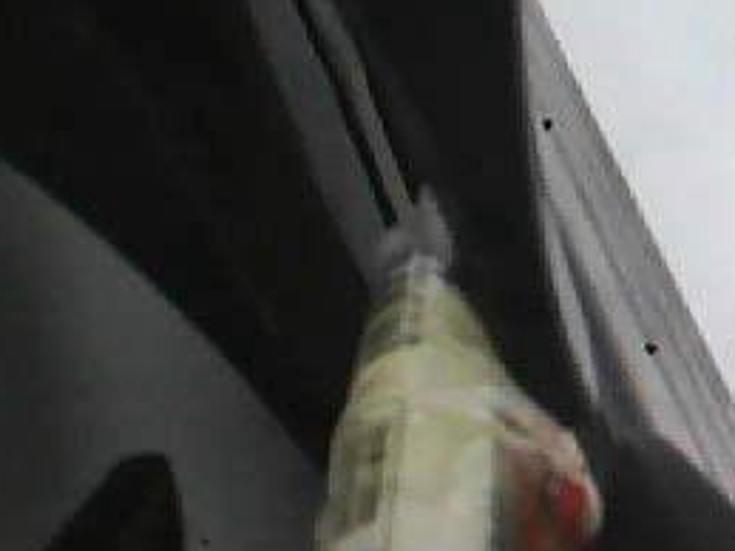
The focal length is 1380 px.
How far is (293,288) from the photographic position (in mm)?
135

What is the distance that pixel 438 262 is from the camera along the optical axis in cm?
13.5

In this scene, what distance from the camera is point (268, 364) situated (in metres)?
0.139

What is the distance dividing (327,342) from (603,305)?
18.7 cm

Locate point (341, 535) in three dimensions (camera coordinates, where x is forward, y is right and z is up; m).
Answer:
(0.111, -0.002, -0.020)

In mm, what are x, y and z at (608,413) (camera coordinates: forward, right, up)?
(313, 54, -31)

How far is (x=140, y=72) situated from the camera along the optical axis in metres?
0.118

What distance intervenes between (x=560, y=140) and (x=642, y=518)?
0.794 feet

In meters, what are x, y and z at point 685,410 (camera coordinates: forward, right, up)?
(0.302, 0.069, -0.029)

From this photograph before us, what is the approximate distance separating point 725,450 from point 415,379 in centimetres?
18.7

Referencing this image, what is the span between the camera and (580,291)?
323 millimetres

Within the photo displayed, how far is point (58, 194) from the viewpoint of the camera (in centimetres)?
12.7

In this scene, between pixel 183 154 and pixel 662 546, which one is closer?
pixel 662 546

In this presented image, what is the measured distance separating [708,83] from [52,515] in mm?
1008

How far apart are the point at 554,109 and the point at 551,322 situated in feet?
0.695

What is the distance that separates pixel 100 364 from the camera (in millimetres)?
1302

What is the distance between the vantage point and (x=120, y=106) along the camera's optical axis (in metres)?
0.120

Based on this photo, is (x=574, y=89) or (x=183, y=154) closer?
(x=183, y=154)

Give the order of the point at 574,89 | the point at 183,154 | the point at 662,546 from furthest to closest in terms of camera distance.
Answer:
the point at 574,89 → the point at 183,154 → the point at 662,546

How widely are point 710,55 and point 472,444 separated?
22.4cm

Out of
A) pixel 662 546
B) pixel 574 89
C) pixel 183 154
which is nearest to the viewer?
pixel 662 546

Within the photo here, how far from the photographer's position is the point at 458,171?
4.99 inches
